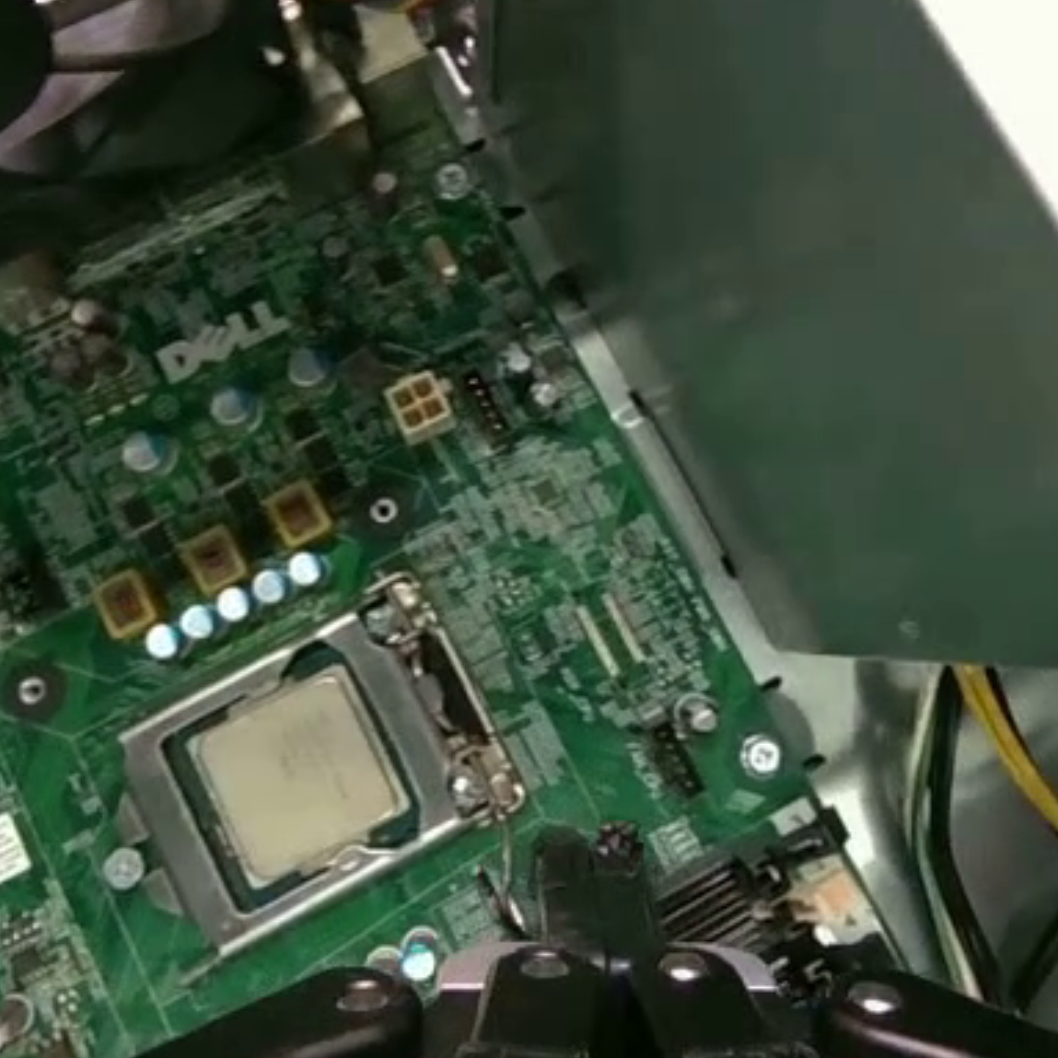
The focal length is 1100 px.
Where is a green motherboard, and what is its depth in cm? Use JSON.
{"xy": [291, 421], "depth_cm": 22.0}
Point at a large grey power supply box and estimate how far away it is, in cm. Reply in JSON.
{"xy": [954, 106], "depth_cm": 8.9}
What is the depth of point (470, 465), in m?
0.221
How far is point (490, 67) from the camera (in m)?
0.217
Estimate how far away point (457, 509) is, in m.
0.219
